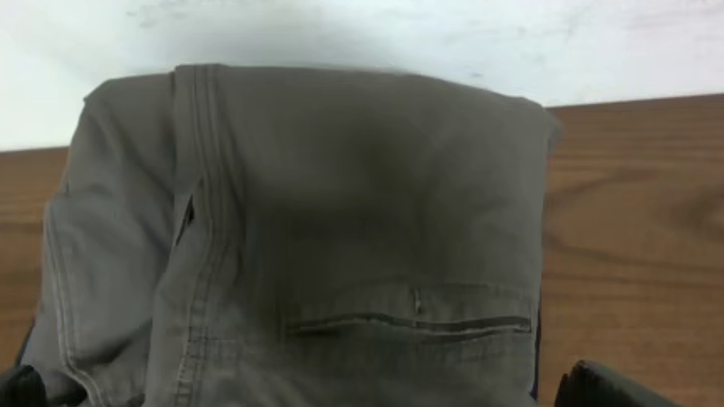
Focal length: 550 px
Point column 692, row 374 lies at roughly 35.2 centimeters from the camera.
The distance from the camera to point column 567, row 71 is 41.9 centimeters.
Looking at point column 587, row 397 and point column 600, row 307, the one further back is point column 600, row 307.
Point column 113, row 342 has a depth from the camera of 25.7 centimeters.
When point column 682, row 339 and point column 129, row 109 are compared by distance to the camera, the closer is point column 129, row 109.
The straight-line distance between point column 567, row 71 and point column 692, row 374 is 21.9 centimeters.
